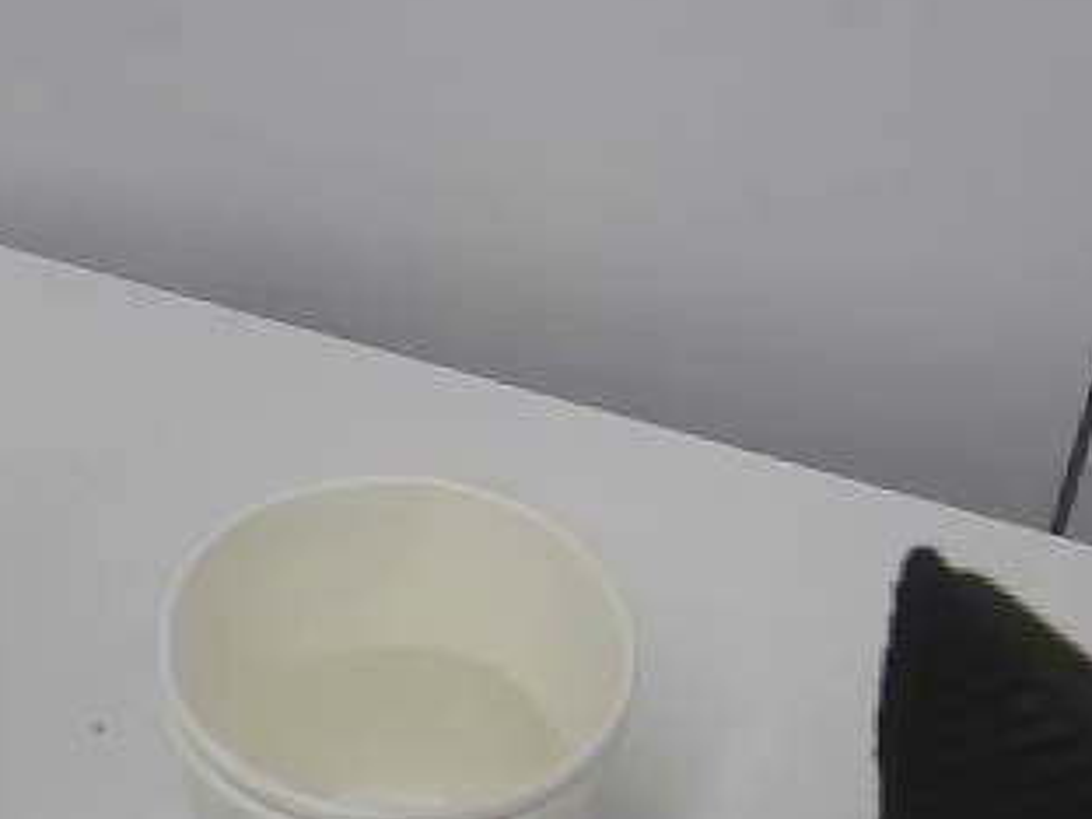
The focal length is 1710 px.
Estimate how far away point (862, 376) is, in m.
0.47
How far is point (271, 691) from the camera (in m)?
0.28
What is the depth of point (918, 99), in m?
0.42
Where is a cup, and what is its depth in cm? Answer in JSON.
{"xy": [400, 656], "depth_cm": 28.7}
